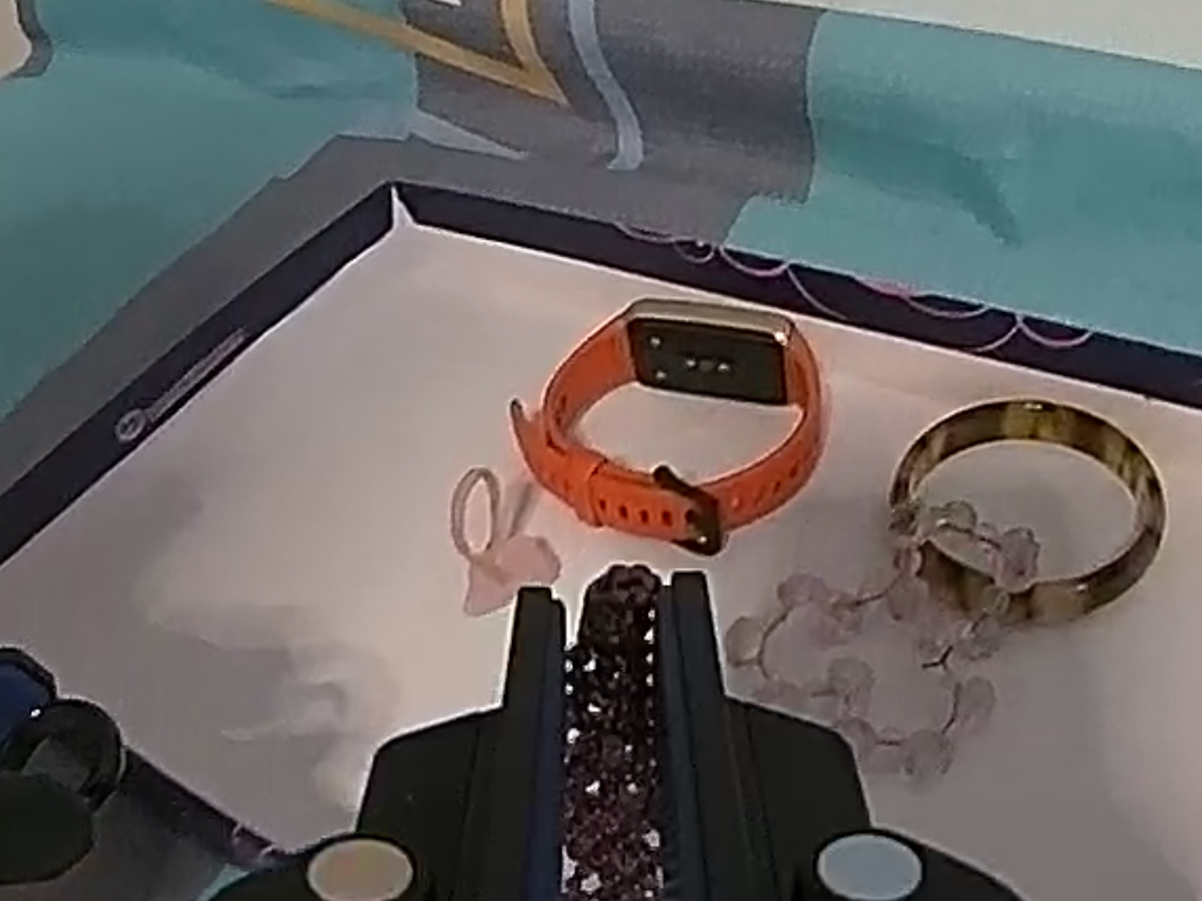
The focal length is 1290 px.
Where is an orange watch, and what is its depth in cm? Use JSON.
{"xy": [655, 346], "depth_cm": 31.8}
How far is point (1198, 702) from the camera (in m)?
0.23
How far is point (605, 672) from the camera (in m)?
0.12
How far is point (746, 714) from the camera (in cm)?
9.9
